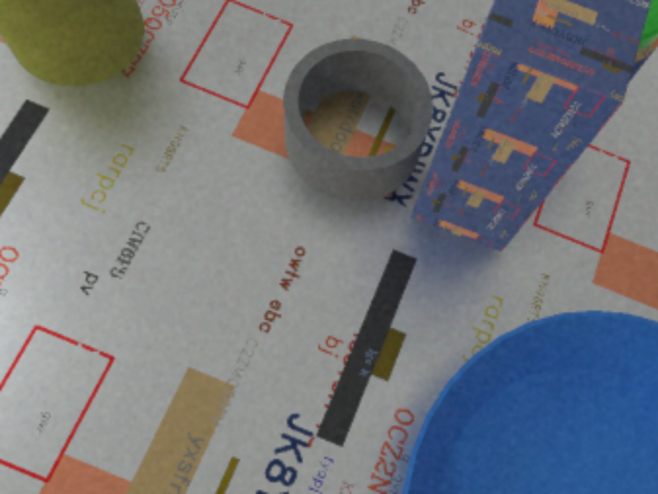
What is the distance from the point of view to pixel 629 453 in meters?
0.424

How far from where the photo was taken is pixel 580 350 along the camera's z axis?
43.0cm

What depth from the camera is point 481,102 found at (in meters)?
0.327

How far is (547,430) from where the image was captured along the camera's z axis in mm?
427

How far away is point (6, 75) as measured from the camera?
0.498 meters

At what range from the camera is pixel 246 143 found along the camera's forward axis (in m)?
0.488

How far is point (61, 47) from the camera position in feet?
1.498

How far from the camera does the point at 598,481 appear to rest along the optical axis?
0.418 meters

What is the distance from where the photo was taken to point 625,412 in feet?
1.417
